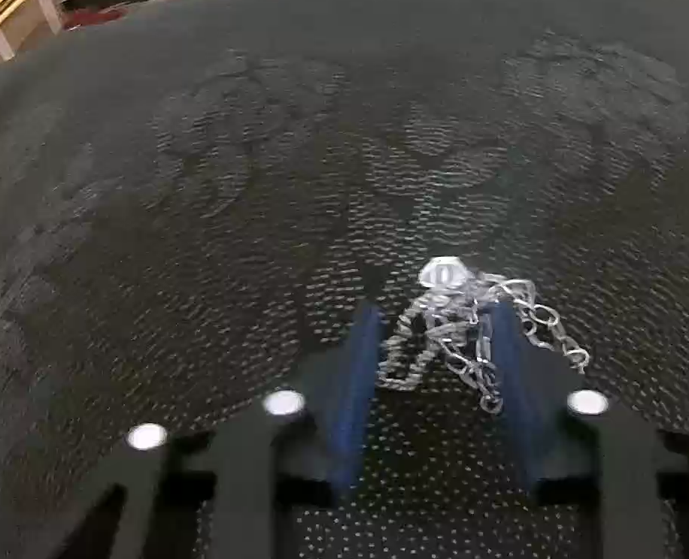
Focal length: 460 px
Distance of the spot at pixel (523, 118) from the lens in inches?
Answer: 6.3
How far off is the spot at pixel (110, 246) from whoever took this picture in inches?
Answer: 6.4
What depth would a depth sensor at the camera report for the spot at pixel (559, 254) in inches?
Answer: 5.1
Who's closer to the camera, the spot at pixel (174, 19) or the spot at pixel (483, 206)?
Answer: spot at pixel (483, 206)
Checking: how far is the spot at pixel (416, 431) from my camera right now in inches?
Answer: 4.5
